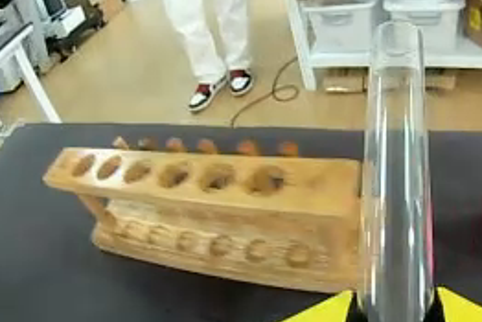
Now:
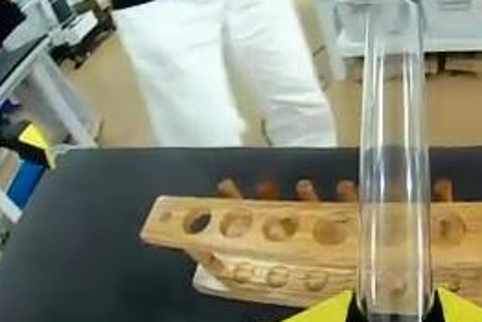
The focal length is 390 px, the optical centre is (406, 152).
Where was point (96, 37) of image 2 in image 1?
[83, 33]
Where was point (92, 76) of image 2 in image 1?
[75, 69]
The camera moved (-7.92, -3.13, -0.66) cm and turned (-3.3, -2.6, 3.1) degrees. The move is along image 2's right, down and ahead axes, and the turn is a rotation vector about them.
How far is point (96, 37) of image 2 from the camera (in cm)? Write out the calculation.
In image 1: (83, 33)
Lens distortion: too large to triangulate
Depth ≈ 264.3 cm
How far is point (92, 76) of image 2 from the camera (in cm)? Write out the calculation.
In image 1: (75, 69)
Lens distortion: too large to triangulate
Depth ≈ 228.4 cm
